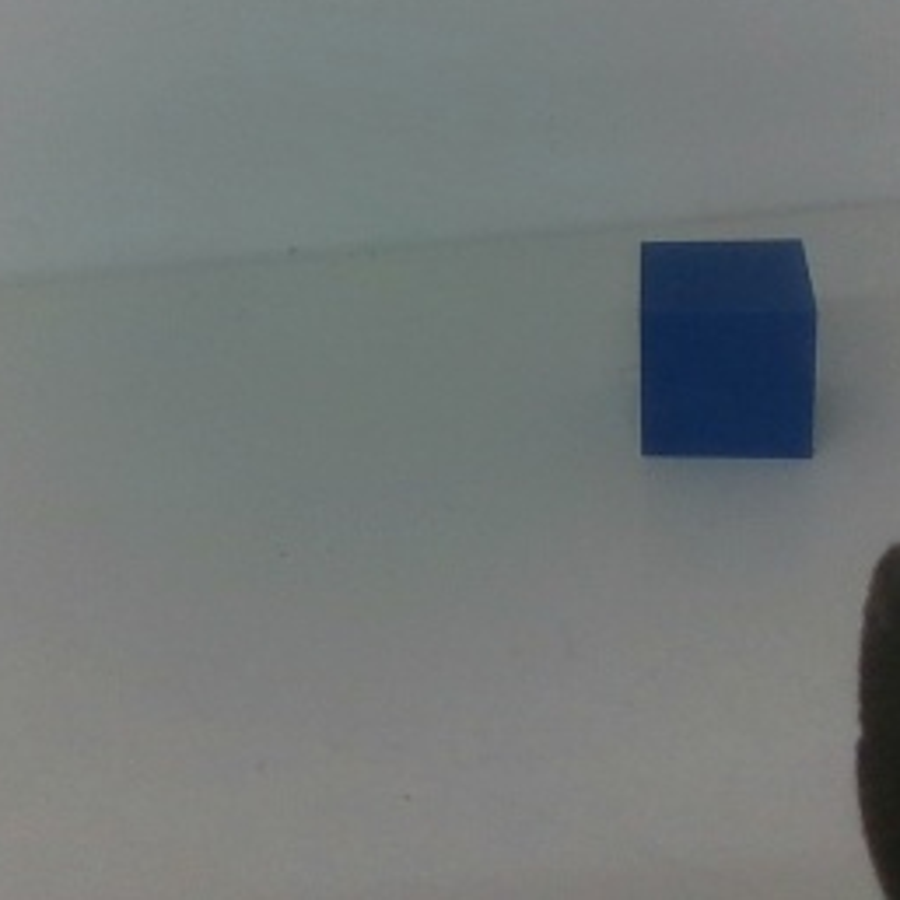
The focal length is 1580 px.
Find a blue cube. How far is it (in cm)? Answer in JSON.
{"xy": [726, 306], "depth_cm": 46.9}
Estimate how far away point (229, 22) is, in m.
0.625
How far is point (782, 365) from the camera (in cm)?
46.9
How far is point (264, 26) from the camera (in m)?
0.626
